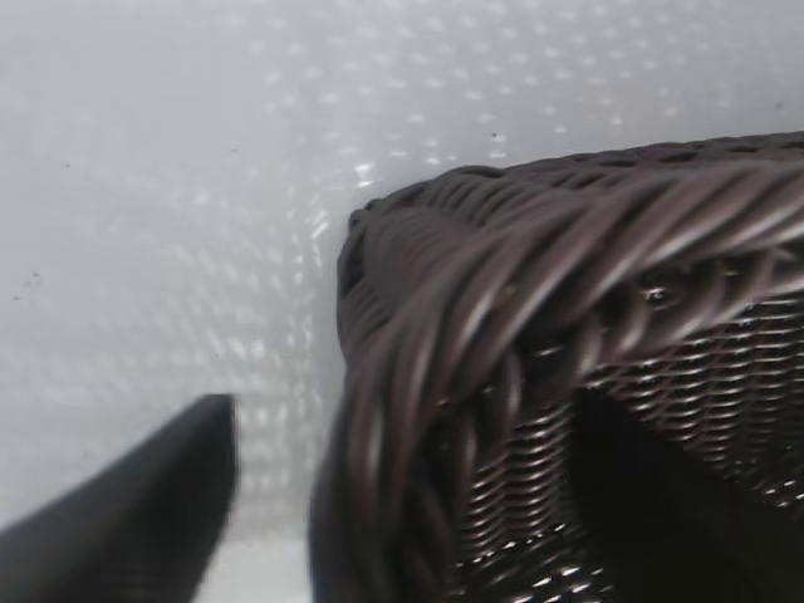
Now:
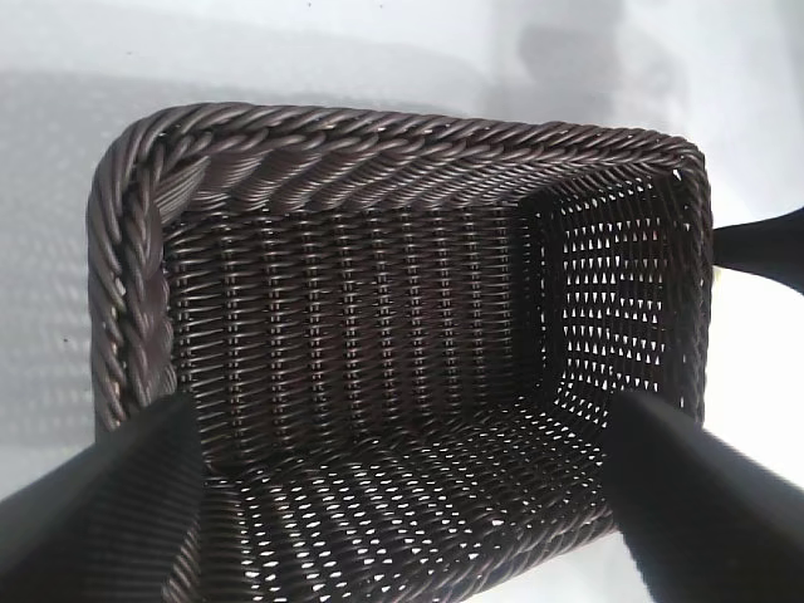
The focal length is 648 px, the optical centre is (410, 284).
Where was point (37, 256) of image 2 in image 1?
[195, 290]
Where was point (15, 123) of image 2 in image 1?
[139, 66]
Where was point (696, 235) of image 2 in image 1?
out of view
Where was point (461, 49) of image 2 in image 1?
out of view
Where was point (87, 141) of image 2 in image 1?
[261, 86]
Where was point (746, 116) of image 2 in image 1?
out of view
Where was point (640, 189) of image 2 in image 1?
out of view
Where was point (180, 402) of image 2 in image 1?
on the gripper
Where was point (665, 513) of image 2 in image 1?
on the gripper
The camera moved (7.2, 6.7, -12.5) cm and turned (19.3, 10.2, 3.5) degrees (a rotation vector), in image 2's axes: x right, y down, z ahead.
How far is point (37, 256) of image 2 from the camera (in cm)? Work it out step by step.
Match in image 1: (195, 290)
Lens distortion: small
Without the rotation = (195, 290) rotated by (-19.3, -10.2, -3.5) degrees = (44, 548)
Parallax in y = 548 - 256 = 292 px
Pixels from centre = 548 - 284 = 264 px
Depth = (focal length * move down - pixels from centre * move ahead) / parallax = (648 * 6.7 - 264 * (-12.5)) / 292 = (4341.6 - (-3300)) / 292 = 7641.6 / 292 = 26.2 cm
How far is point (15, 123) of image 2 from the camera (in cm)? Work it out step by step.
Match in image 1: (139, 66)
Lens distortion: small
Without the rotation = (139, 66) rotated by (-19.3, -10.2, -3.5) degrees = (2, 304)
Parallax in y = 304 - 123 = 181 px
Pixels from centre = 304 - 284 = 20 px
Depth = (focal length * move down - pixels from centre * move ahead) / parallax = (648 * 6.7 - 20 * (-12.5)) / 181 = (4341.6 - (-250)) / 181 = 4591.6 / 181 = 25.4 cm
